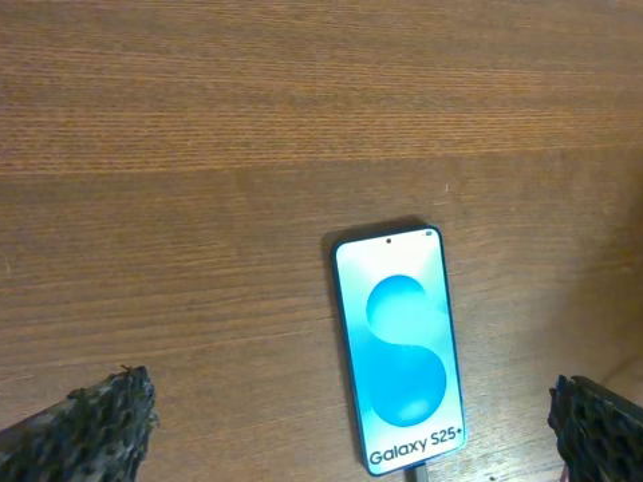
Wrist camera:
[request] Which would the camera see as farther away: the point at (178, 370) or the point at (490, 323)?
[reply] The point at (490, 323).
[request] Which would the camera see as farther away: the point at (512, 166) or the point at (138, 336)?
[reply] The point at (512, 166).
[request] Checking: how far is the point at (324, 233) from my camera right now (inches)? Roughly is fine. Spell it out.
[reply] Eleven inches.
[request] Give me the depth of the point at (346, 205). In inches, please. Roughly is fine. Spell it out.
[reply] Eleven inches.
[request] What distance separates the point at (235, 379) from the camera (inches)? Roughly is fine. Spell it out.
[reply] Eleven inches.
